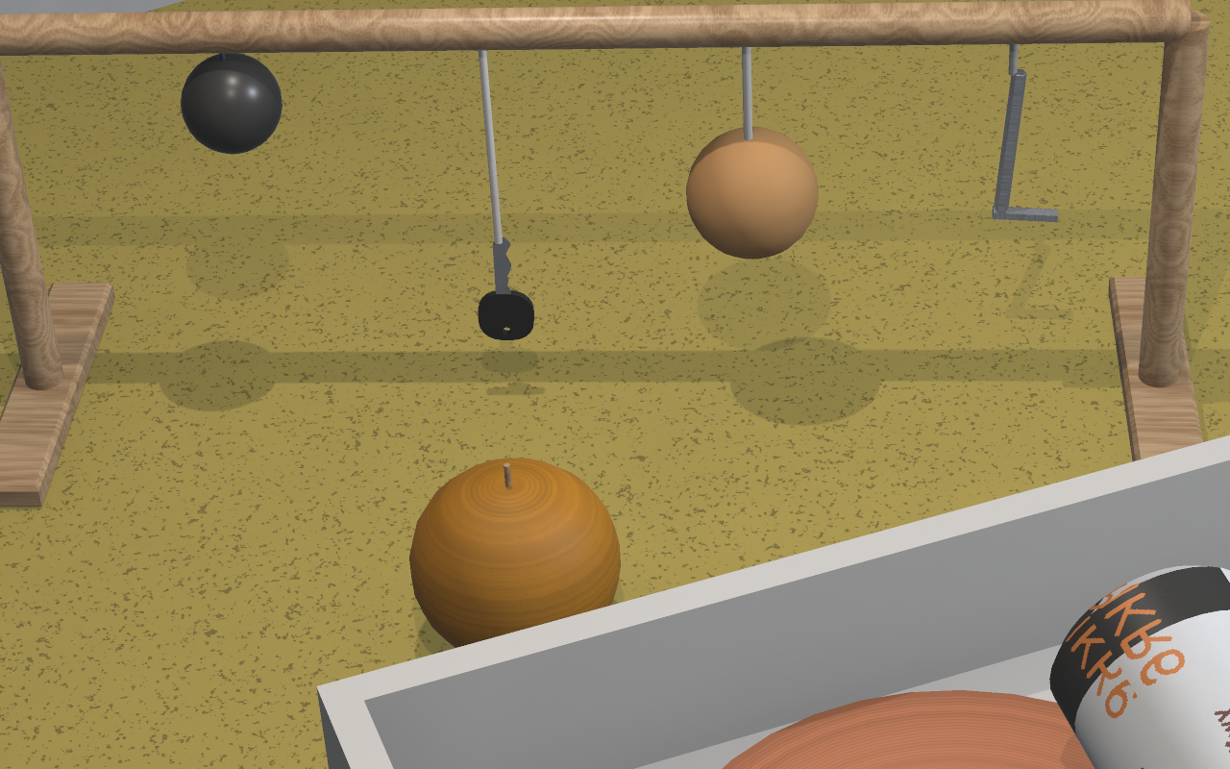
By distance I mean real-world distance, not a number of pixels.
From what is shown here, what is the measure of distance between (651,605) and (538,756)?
0.07 m

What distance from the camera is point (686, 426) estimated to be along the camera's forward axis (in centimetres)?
126.1

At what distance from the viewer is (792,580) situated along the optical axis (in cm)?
105.8

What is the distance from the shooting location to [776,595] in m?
1.06

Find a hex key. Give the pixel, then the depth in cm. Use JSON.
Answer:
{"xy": [1009, 161], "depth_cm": 119.0}

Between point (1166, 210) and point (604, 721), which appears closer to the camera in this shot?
point (604, 721)

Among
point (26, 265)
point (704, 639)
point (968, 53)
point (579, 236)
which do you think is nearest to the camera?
point (704, 639)

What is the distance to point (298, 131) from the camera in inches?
58.34

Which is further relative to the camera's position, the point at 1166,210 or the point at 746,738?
the point at 1166,210

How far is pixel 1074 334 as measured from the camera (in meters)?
1.30

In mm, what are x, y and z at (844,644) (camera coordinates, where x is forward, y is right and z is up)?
(1086, 88, -100)

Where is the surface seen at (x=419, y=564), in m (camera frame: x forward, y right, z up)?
(1.111, -0.077, -0.071)

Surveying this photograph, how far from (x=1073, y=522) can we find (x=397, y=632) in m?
0.28

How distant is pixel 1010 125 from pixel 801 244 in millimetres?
212

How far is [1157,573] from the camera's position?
0.99 m

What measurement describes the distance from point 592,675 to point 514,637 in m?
0.03

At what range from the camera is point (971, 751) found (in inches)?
42.04

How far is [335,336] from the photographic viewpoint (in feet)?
4.36
